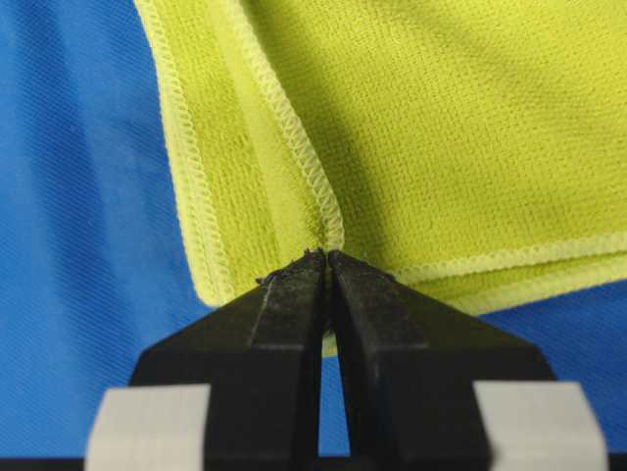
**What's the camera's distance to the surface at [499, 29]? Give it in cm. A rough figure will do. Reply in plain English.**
The surface at [499, 29] appears at a camera distance of 18cm.

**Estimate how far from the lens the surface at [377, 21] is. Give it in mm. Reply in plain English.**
The surface at [377, 21] sits 185mm from the camera.

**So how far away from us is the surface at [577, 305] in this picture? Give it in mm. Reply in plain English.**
The distance between the lens and the surface at [577, 305] is 194mm.

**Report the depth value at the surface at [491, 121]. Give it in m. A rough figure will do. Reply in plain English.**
The z-distance from the camera to the surface at [491, 121] is 0.18m.

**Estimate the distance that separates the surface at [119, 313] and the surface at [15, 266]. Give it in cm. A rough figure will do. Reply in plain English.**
Between the surface at [119, 313] and the surface at [15, 266], the distance is 4cm.

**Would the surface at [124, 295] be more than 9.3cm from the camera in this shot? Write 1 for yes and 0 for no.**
1

